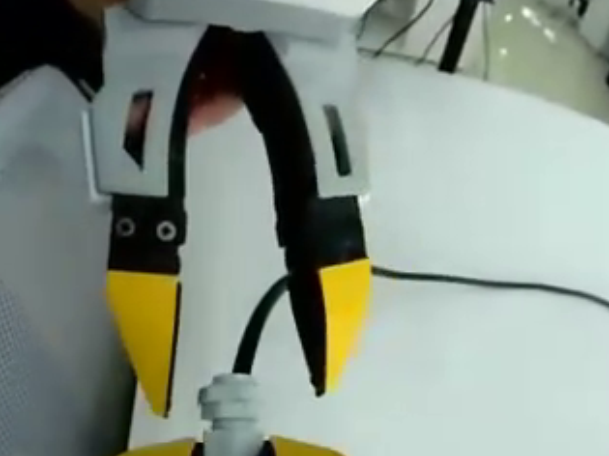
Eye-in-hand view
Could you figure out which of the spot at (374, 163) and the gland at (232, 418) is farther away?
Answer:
The spot at (374, 163).
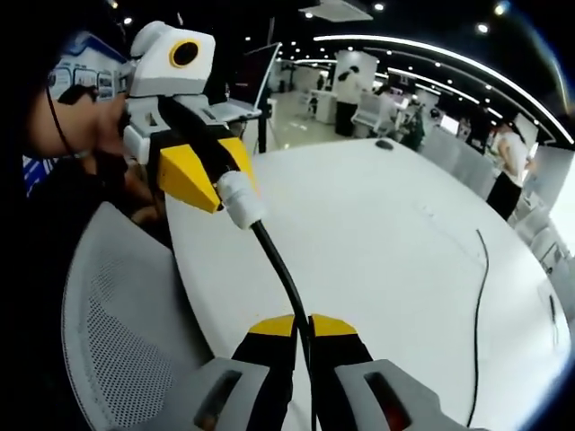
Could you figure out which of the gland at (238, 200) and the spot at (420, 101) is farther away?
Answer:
The spot at (420, 101).
